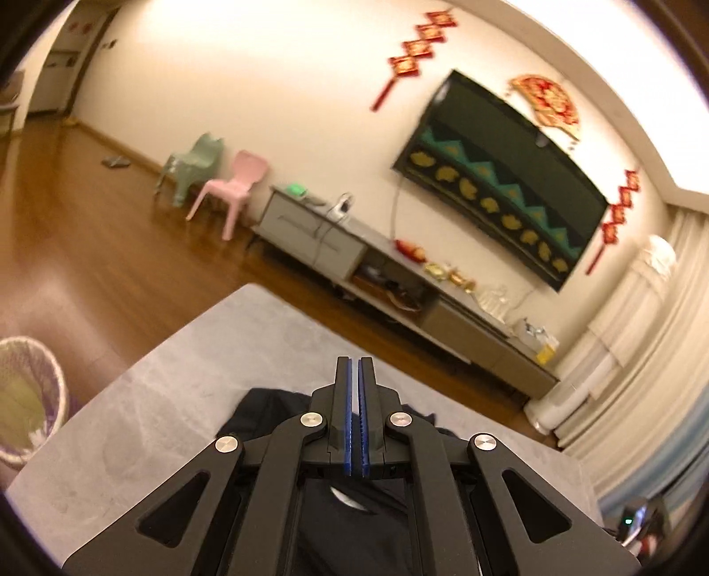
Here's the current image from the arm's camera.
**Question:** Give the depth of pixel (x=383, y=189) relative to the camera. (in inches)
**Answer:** Pixel (x=383, y=189) sits 65.5 in from the camera.

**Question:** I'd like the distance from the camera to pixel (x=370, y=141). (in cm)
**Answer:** The estimated depth of pixel (x=370, y=141) from the camera is 155.6 cm.

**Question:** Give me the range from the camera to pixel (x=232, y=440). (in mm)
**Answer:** Pixel (x=232, y=440) is at a depth of 63 mm.

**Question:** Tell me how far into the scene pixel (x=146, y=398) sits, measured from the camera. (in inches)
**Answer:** Pixel (x=146, y=398) sits 9.0 in from the camera.

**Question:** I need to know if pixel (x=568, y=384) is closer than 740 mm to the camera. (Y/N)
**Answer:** N.

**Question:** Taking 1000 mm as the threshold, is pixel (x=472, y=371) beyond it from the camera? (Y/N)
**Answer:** Y.

